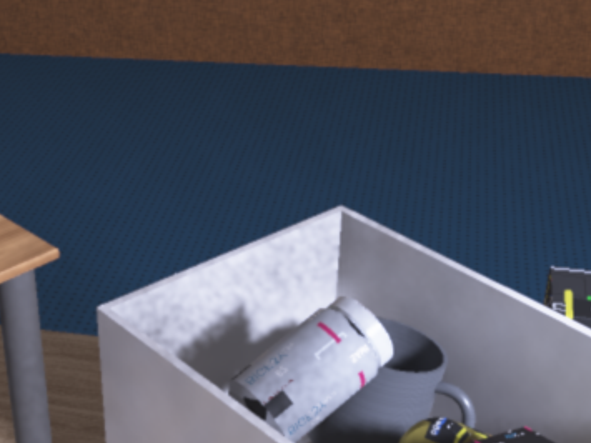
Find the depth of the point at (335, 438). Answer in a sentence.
The image puts the point at (335, 438) at a depth of 88.0 centimeters.
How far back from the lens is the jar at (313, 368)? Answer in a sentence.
The jar at (313, 368) has a depth from the camera of 78.6 centimeters.
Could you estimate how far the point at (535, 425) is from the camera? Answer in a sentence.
The camera sees the point at (535, 425) at a depth of 89.2 centimeters.
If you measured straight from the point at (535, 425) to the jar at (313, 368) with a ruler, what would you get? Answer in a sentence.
The distance of the point at (535, 425) from the jar at (313, 368) is about 21.1 centimeters.
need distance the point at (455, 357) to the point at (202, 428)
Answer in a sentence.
Taking depth into account, the point at (455, 357) and the point at (202, 428) are 25.7 centimeters apart.
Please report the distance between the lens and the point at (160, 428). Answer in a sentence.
Measured from the camera, the point at (160, 428) is 81.8 centimeters away.
